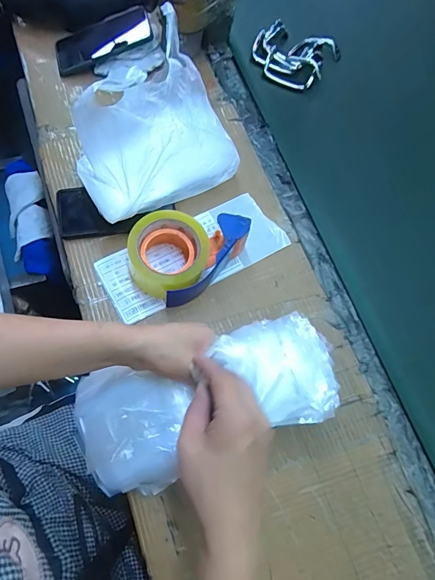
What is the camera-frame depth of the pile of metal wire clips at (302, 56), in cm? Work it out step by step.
Edge pixels: (257, 34), (338, 61)
Physical span across the view ≈ 14.9 cm
Apparent span = √((338 - 257)² + (61 - 34)²) = 85 px
Focal length ≈ 380 px
Depth = focal length · physical span / apparent span = 380 · 14.9 / 85 = 66.6 cm
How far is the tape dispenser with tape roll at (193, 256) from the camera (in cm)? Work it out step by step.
Edge pixels: (126, 245), (244, 245)
Physical span across the view ≈ 15.6 cm
Apparent span = 244 - 126 = 118 px
Depth = focal length · physical span / apparent span = 380 · 15.6 / 118 = 50.2 cm
